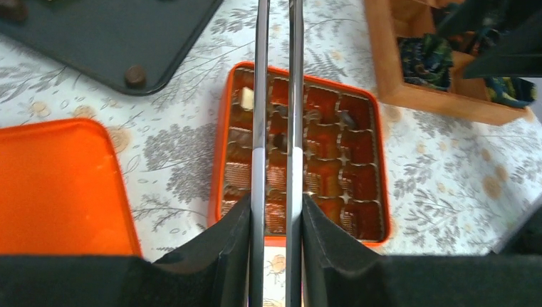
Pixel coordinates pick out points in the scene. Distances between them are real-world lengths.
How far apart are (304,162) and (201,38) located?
0.207 meters

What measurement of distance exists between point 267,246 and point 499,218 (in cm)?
38.0

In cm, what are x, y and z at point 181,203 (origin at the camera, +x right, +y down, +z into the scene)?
(-9.1, 5.1, 31.6)

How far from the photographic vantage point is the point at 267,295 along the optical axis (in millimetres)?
310

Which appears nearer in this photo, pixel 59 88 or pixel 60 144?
pixel 60 144

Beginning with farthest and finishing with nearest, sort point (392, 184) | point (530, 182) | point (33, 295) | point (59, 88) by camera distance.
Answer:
1. point (530, 182)
2. point (392, 184)
3. point (59, 88)
4. point (33, 295)

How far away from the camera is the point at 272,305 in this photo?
1.010ft

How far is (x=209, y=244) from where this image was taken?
0.086 m

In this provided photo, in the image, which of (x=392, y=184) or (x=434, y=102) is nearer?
(x=392, y=184)

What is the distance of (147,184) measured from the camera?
31.1 cm

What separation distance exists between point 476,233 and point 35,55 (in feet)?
1.939

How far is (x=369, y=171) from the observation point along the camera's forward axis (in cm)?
35.0

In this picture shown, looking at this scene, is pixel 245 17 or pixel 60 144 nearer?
pixel 60 144

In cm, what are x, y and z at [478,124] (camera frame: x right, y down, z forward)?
(35.7, -5.0, 51.2)

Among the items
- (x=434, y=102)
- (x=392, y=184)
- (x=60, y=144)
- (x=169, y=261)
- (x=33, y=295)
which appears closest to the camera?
(x=33, y=295)

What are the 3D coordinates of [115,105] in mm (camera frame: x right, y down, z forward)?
(-164, -50, 328)

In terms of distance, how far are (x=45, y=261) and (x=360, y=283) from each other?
0.128 feet

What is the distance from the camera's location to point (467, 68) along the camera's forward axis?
0.306 m

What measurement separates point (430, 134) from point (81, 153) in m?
0.462

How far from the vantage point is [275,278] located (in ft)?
1.047

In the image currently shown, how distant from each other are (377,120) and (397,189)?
10.9 centimetres

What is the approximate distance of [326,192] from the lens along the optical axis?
34.2cm

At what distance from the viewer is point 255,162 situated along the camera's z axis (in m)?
0.124
